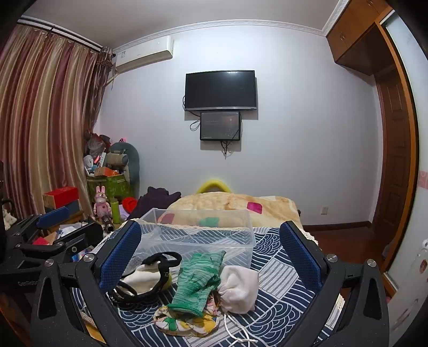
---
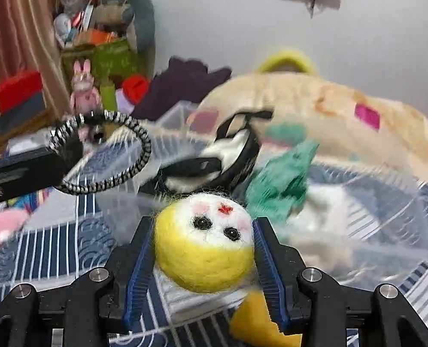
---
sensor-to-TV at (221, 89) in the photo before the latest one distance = 147 cm
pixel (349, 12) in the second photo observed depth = 107 cm
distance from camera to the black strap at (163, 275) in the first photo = 20 cm
